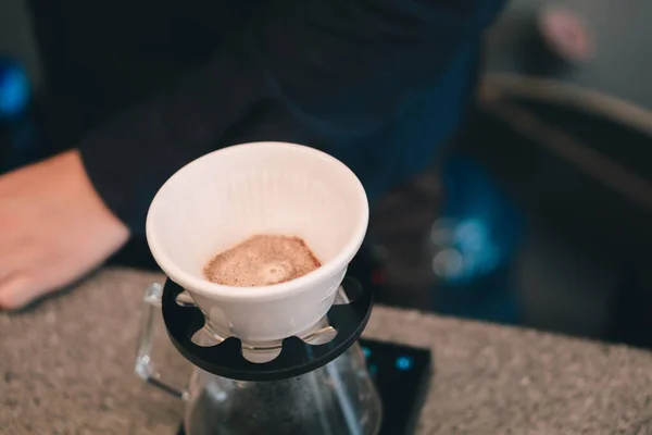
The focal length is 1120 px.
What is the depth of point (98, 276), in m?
0.826
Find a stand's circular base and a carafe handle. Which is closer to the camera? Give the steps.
Stand's circular base: at (290, 346), depth ~ 59.8 cm
Carafe handle: at (148, 342), depth ~ 67.7 cm
Depths: 59.8 < 67.7
Closer: stand's circular base
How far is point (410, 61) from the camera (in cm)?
81.9
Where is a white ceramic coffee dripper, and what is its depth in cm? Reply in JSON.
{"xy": [253, 210], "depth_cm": 63.8}
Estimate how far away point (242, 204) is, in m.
0.635
